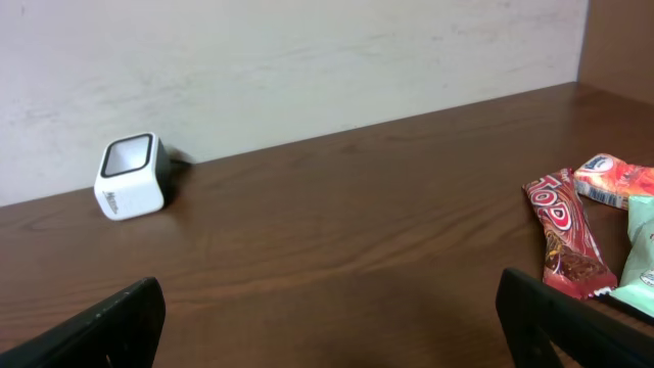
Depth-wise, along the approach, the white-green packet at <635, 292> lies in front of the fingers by 10 cm.
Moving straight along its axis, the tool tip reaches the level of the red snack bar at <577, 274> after 13 cm.
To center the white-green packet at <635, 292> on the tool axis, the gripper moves 21 cm to the right and 9 cm down.
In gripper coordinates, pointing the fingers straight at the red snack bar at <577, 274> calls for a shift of 19 cm to the right and 10 cm down.
